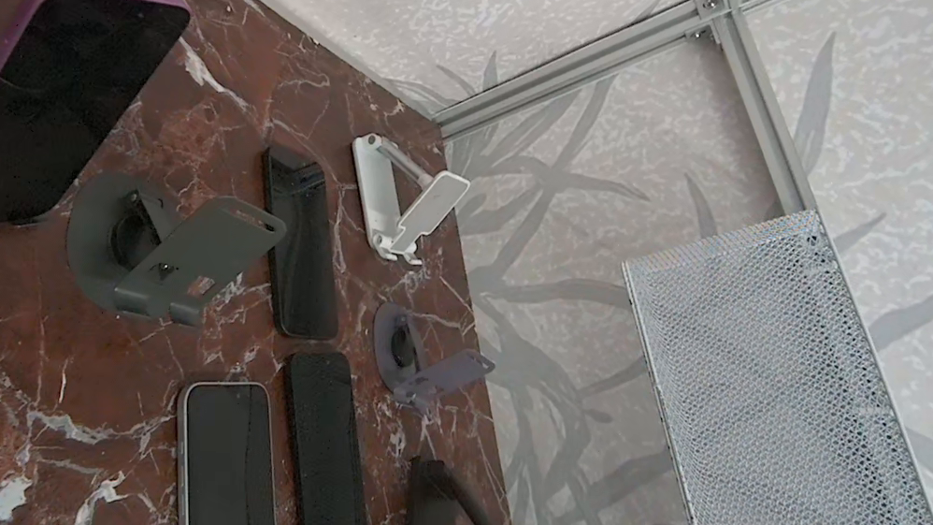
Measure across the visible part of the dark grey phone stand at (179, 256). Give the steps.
Real size ≈ 10.0 cm
Opposite edges: (68, 232), (243, 270)
Size in pixels = sqrt((243 - 68)^2 + (270 - 232)^2) = 179 px
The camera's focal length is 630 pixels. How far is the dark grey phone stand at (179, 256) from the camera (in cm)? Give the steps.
Depth = focal length * real size / size in pixels = 630 * 10.0 / 179 = 35.2 cm
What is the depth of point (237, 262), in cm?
35.9
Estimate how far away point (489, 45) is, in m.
0.78
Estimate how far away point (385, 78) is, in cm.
80.5
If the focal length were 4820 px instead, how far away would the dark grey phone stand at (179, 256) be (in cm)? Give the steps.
Depth = focal length * real size / size in pixels = 4820 * 10.0 / 179 = 269.3 cm
